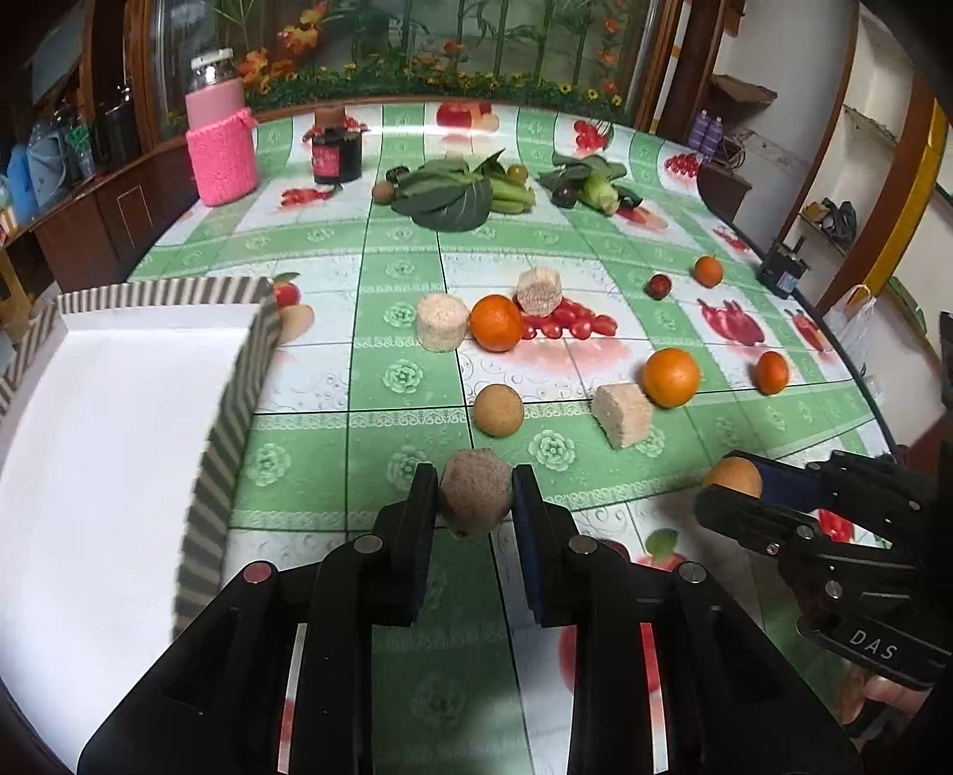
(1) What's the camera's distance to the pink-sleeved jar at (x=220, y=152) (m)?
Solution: About 0.259 m.
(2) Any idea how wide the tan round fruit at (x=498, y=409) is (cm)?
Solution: Something like 2.4 cm.
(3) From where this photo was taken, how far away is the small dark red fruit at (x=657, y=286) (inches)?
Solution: Around 10.3 in.
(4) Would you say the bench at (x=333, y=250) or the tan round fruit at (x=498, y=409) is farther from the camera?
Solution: It's the bench.
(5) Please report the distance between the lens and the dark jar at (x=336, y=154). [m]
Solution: Its depth is about 0.315 m.
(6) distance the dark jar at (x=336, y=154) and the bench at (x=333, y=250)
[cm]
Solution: They're about 15.9 cm apart.
